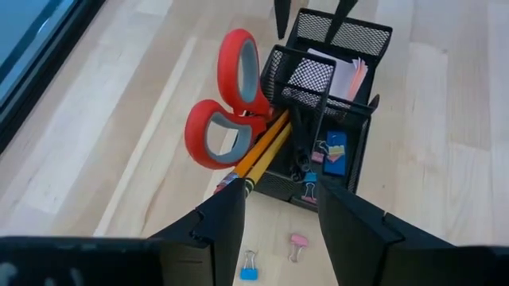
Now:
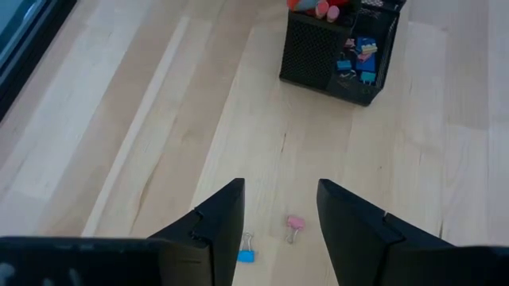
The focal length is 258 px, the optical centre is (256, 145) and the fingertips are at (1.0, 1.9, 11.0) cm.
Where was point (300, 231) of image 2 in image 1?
[304, 249]
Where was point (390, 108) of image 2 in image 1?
[393, 126]
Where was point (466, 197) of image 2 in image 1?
[470, 217]
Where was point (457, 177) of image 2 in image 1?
[461, 197]
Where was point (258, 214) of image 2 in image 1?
[262, 232]
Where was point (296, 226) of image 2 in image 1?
[299, 245]
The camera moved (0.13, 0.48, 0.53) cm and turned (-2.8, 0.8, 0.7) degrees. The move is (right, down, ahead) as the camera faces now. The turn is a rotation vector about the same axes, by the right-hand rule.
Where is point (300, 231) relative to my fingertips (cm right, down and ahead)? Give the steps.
In image 1: (304, 249)
Lens distortion: small
Corrected for the turn = (304, 249) rotated by (2.8, -0.8, -0.7) degrees = (301, 234)
Shift in y = 234 − 231 = 3 px, too small to triangulate
Depth by eye ≈ 25.0 cm
Right of the camera = (x − centre x) × depth ÷ focal length = (300 − 256) × 25.0 ÷ 258 = 4.3 cm
Down from the camera = (y − centre y) × depth ÷ focal length = (231 − 145) × 25.0 ÷ 258 = 8.3 cm
Offset = (right, down, depth) − fingertips = (4.3, 8.3, 25.0) − (1.0, 1.9, 11.0) = (3.3, 6.4, 14.0) cm
Between the fingers? no
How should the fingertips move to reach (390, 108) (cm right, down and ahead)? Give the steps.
In image 1: (393, 126)
Lens distortion: small
Corrected for the turn = (393, 126) rotated by (2.8, -0.8, -0.7) degrees = (389, 112)
Shift in y = 112 − 108 = 4 px, too small to triangulate
Depth by eye ≈ 28.7 cm
Right of the camera = (x − centre x) × depth ÷ focal length = (390 − 256) × 28.7 ÷ 258 = 14.9 cm
Down from the camera = (y − centre y) × depth ÷ focal length = (108 − 145) × 28.7 ÷ 258 = -4.1 cm
Offset = (right, down, depth) − fingertips = (14.9, -4.1, 28.7) − (1.0, 1.9, 11.0) = (13.9, -6.0, 17.7) cm
Between the fingers? no
